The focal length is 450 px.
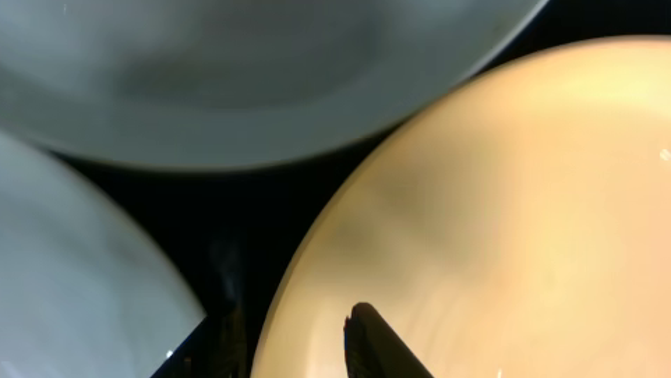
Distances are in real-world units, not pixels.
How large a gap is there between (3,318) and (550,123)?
141 mm

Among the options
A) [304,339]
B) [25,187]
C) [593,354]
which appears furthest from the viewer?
[593,354]

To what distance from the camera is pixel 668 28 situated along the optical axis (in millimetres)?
128

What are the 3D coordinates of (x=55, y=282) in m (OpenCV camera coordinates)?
(-0.064, 0.021, 0.099)

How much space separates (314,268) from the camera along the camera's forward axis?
0.369 ft

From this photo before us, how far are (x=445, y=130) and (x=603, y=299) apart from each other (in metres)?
0.068

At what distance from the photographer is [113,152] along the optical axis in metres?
0.097

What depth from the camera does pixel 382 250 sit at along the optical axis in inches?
4.67

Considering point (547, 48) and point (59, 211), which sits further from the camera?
point (547, 48)

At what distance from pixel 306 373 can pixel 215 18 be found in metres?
0.090

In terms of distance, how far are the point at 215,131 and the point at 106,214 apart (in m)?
0.031

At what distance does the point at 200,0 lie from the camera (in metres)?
0.100

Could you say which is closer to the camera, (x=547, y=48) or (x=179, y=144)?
(x=179, y=144)

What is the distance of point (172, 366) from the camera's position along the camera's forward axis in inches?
2.57

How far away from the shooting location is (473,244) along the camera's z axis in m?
0.124

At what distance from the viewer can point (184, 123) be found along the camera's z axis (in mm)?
102

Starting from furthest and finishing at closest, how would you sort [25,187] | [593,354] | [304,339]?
[593,354] > [304,339] > [25,187]

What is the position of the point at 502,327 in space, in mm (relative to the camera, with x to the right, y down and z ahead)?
(45, 38, 130)

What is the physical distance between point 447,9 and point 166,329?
0.101 metres

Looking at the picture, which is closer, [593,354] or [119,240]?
[119,240]

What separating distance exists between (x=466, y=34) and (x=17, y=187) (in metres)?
0.110

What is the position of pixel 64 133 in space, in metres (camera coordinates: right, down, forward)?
(-0.061, -0.012, 0.096)

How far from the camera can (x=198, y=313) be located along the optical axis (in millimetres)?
105
